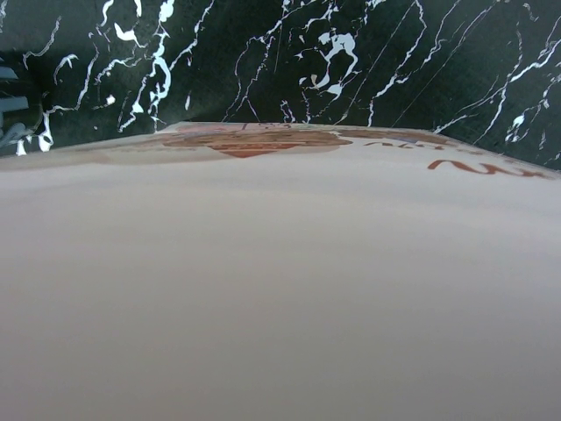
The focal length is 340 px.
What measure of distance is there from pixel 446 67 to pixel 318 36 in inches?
3.54

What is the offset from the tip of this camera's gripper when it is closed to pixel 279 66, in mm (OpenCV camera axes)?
(-2, -123, 91)

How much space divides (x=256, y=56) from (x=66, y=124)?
0.159 meters

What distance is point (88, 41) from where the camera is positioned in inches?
9.59

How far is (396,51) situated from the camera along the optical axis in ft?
0.758

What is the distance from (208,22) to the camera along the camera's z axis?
23.4 cm

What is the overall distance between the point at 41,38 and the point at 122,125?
79 mm

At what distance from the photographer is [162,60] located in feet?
0.803

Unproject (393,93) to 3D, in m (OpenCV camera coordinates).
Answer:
(0.077, -0.085, 0.241)

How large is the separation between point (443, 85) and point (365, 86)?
0.054 metres

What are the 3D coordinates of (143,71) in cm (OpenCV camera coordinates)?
(-10.2, -10.4, 24.8)

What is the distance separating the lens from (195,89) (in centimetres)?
25.0

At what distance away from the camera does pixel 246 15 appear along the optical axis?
0.756 ft

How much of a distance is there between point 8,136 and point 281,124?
18.9 cm

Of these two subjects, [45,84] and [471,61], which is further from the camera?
[45,84]

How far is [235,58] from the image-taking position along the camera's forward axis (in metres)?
0.240

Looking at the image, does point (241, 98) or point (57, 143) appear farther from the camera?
point (57, 143)

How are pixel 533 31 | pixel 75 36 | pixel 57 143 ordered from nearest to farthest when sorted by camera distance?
1. pixel 533 31
2. pixel 75 36
3. pixel 57 143

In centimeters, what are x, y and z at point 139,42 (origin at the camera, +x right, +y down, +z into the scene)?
(-10.2, -12.2, 24.1)

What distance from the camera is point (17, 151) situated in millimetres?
278

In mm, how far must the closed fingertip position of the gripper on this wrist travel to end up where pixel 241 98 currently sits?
147

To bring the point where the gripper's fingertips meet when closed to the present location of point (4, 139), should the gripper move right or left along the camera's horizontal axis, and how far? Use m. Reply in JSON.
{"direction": "left", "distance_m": 0.190}

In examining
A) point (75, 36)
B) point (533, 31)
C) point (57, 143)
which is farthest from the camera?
point (57, 143)

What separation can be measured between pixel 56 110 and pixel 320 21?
0.687 ft

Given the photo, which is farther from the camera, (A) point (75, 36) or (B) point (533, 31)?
(A) point (75, 36)

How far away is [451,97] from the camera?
0.239m
